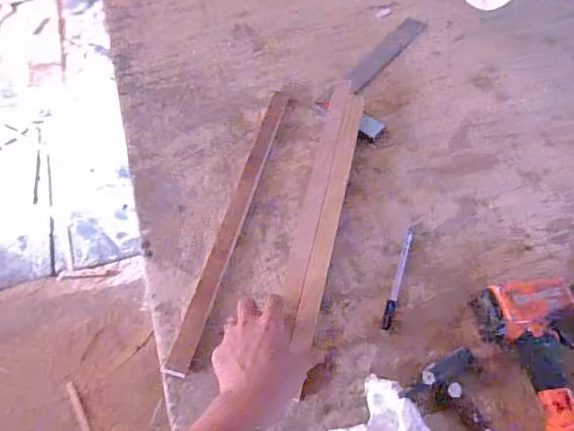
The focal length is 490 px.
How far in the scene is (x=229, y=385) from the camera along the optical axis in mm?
489

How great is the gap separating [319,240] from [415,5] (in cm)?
59.1

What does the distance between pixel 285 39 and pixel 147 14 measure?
0.280m

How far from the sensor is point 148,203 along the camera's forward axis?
710 millimetres

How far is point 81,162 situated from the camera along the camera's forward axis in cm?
173.8

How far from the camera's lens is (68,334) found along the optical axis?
144.6 cm

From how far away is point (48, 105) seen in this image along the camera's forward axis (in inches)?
73.11

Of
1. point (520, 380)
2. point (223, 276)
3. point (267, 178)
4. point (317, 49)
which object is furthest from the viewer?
point (317, 49)

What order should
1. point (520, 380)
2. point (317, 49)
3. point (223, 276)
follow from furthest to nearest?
1. point (317, 49)
2. point (223, 276)
3. point (520, 380)

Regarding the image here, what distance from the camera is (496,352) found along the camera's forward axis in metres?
0.557

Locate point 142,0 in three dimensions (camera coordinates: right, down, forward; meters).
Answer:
(-0.291, -0.432, 0.977)

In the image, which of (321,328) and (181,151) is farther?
(181,151)

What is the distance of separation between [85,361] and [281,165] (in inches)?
40.90

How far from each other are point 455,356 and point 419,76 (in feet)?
1.695

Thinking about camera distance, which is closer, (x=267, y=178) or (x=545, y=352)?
(x=545, y=352)

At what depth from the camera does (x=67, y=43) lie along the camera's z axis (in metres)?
2.084

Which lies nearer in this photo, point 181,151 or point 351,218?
point 351,218

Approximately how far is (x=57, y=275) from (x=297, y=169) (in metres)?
1.072

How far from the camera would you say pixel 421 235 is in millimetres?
691

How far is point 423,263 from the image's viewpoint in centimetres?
65.5

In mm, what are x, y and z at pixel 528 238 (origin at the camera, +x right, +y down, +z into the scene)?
(341, 32, 684)

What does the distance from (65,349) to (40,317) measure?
0.127m

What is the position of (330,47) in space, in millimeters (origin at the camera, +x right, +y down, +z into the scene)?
(92, -351, 1016)
